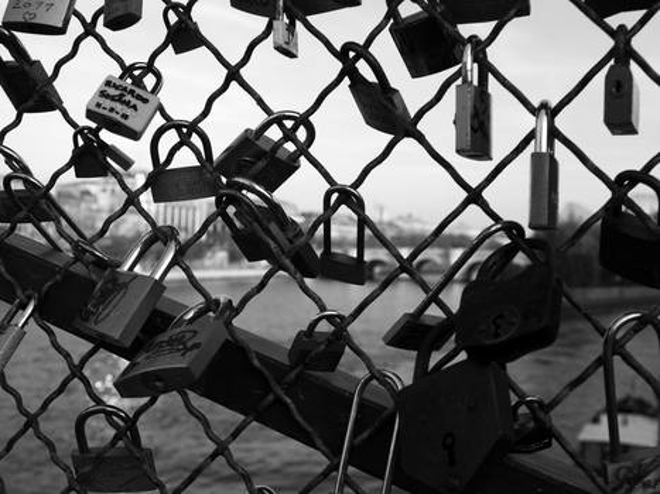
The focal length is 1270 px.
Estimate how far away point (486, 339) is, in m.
0.652
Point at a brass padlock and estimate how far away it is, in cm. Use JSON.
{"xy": [126, 102], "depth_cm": 79.6}
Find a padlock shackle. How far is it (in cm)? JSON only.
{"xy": [106, 414], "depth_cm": 79.7}
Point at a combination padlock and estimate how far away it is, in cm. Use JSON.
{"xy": [474, 106], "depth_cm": 67.7}
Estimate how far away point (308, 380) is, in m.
0.751
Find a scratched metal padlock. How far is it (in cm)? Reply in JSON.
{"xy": [376, 95], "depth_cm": 73.5}
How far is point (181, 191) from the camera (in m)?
0.792
